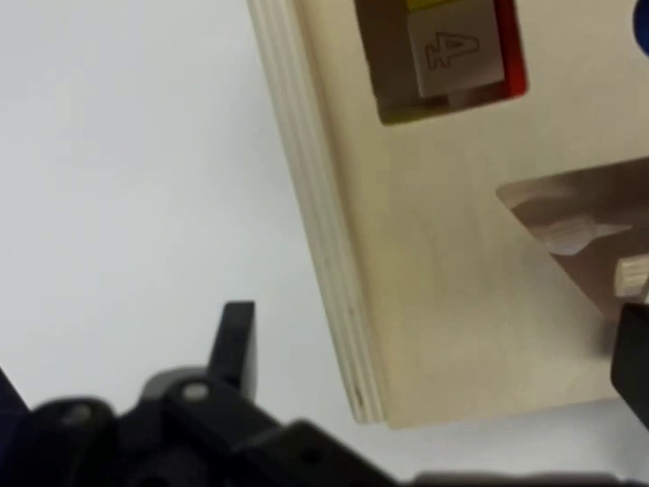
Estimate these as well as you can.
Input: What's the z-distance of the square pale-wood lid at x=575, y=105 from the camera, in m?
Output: Roughly 0.164 meters
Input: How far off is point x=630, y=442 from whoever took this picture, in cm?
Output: Roughly 29.2 centimeters
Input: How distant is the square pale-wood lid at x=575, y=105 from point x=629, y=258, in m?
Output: Roughly 0.042 meters
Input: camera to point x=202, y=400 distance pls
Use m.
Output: Roughly 0.112 meters
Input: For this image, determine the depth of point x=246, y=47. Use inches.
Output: Roughly 10.5 inches
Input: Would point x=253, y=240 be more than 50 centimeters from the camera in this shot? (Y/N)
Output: N
